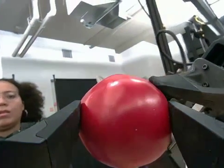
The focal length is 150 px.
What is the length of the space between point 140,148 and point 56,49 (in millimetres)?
3903

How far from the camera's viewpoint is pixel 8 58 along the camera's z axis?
3.023m

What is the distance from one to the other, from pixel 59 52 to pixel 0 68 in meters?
1.256

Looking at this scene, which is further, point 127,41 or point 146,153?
point 127,41

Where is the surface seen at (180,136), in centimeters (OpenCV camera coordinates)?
(4.1, 3.2, 9.1)

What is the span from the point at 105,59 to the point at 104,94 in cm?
433.0

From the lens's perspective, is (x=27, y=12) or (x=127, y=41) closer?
(x=27, y=12)

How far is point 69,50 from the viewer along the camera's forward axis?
12.638ft

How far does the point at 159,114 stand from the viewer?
0.310 ft

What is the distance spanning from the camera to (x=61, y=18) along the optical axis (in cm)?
287.1

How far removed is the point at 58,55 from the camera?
365.4 cm

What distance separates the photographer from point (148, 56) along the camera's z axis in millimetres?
3723

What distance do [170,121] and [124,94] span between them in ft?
0.124

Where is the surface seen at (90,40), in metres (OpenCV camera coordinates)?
(-0.544, -1.084, 3.860)

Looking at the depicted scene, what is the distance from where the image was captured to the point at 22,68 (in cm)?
314.3

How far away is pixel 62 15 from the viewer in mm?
2772

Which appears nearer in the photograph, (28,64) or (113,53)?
(28,64)
